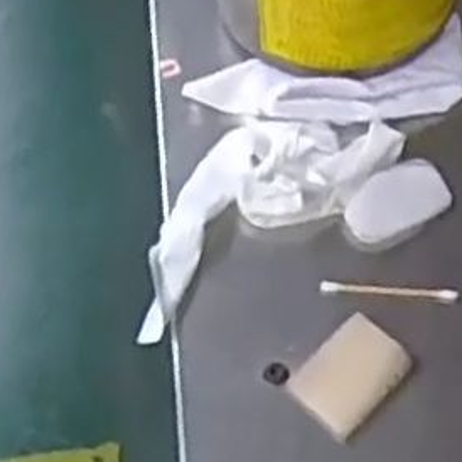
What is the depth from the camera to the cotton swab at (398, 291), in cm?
56.6
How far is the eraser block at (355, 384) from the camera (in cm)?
54.5
